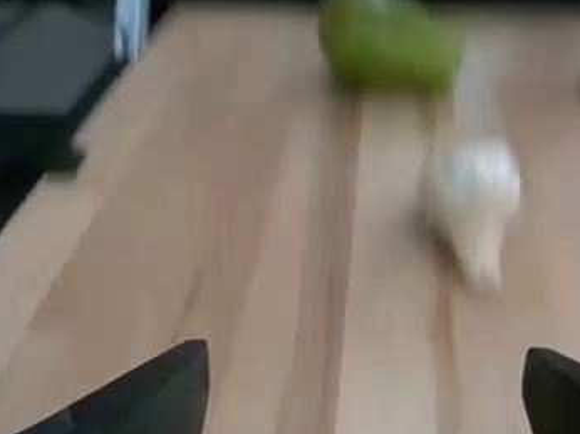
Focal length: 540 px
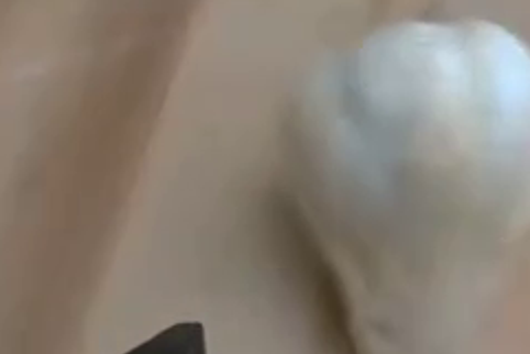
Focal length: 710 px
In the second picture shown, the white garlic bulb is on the right.
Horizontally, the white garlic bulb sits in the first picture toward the right.
